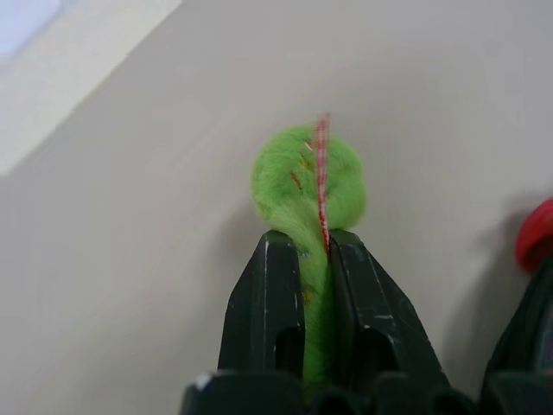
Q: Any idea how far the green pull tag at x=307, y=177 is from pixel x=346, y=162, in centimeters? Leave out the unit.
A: 1.4
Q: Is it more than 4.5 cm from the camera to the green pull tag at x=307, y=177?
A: yes
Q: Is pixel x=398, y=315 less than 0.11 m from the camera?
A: yes
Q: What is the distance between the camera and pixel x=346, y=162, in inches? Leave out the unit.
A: 4.1
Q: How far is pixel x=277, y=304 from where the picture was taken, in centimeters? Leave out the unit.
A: 6.4
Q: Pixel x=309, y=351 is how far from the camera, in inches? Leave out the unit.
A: 2.9
